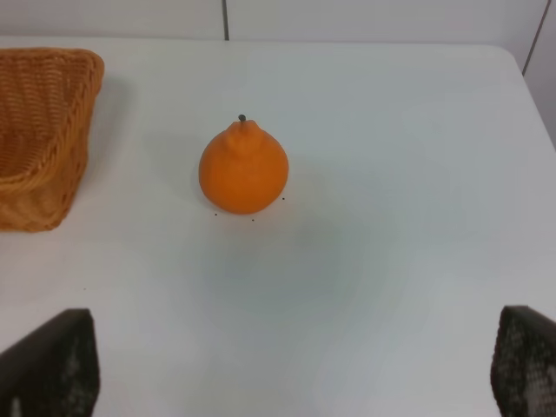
**Tell me if the spot at (477, 307) is nearer to the camera than 0.5 m.**
yes

**Roughly how far is the orange seen at (244, 168) from the spot at (73, 13) in the actual scene in m?**
0.418 m

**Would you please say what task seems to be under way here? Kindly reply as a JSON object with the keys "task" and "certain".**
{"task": "possibly picking up the orange fruit and placing it in the woven basket", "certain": false}

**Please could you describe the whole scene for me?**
The view looks down on a pale, nearly bare tabletop where a single orange fruit is resting. Part of a brown woven basket can be seen at the left edge. Two dark, out-of-focus gripper fingers reach in from the lower left and lower right, and neither is touching the fruit.

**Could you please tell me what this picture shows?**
A round orange fruit with a small dark stem sits on a plain white surface, with part of a brown woven basket at the left edge and two dark, blurry gripper fingers in the lower corners.

**Order the spot at (221, 389) and the orange seen at (244, 168) by distance to the camera: which is closest?**
the spot at (221, 389)

**How far is the spot at (221, 389) away from the spot at (472, 276) in m?**
0.219 m

